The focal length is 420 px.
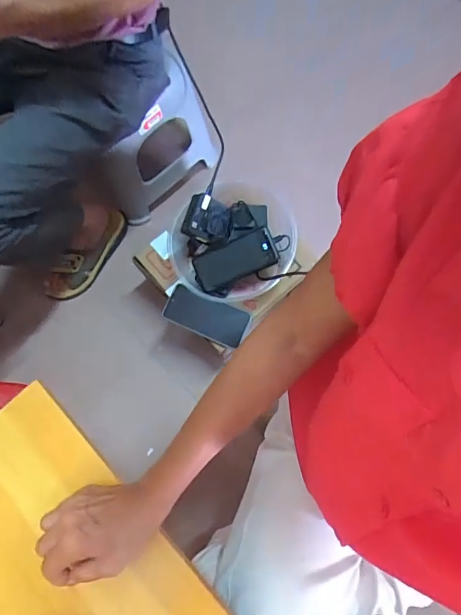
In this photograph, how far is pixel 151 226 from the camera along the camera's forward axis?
43.47 inches

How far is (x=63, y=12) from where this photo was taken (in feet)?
1.71

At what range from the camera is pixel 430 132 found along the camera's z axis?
22.3 centimetres

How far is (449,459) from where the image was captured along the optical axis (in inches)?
10.45

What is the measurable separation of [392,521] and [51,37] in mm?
708

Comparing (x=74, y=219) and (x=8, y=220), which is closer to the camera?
(x=8, y=220)

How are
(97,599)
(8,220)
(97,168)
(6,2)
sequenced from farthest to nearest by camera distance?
(97,168) → (8,220) → (6,2) → (97,599)

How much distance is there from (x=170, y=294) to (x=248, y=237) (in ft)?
0.63

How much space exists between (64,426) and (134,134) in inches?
22.78

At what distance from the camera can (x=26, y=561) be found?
432mm

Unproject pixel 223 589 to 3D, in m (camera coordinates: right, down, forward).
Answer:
(-0.008, 0.324, 0.477)

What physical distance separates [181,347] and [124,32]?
61.6cm

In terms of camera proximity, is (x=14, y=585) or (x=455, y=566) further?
(x=14, y=585)

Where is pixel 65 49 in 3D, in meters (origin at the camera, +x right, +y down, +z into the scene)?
(-0.239, -0.374, 0.603)

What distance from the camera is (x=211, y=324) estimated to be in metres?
0.80

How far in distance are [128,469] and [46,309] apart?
45.3 centimetres

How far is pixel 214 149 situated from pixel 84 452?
0.85 m

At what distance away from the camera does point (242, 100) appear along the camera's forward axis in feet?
3.37

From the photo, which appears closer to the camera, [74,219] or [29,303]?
[74,219]

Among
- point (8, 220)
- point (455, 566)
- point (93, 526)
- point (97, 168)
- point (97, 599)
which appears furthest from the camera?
point (97, 168)

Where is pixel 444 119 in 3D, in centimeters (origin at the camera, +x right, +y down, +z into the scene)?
(11.2, -9.8, 21.7)

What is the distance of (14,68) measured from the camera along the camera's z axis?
0.64m

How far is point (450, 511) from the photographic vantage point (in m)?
0.28
